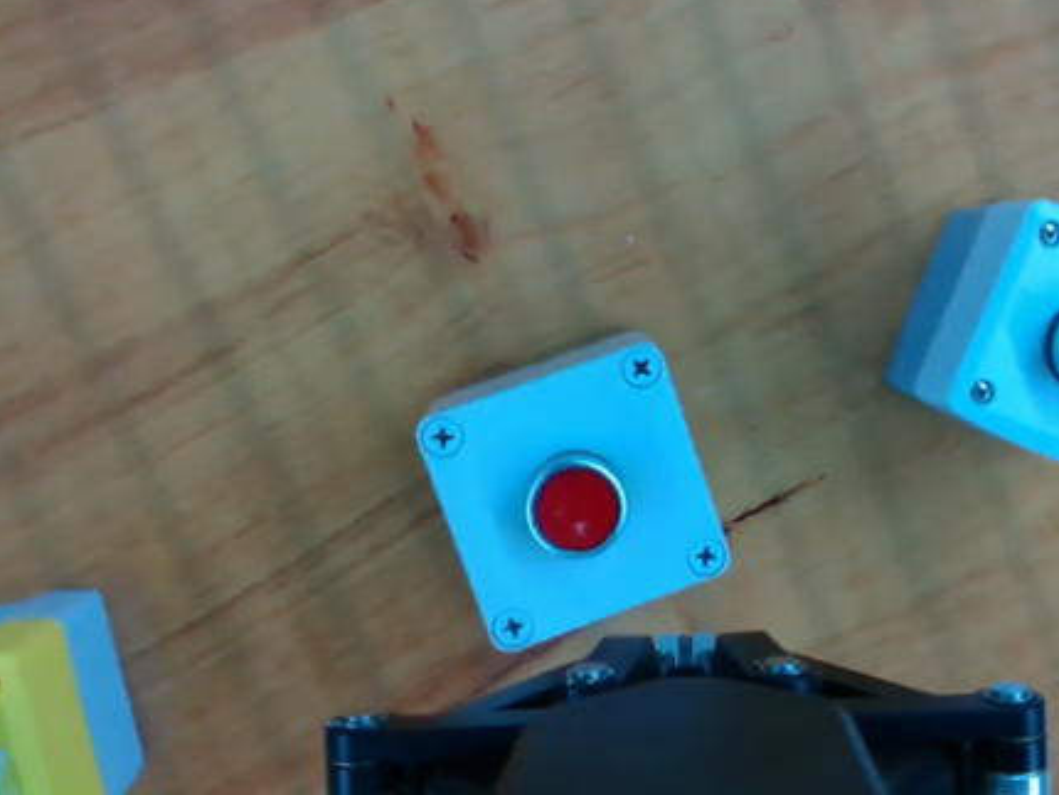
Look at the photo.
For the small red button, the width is 0.02m.
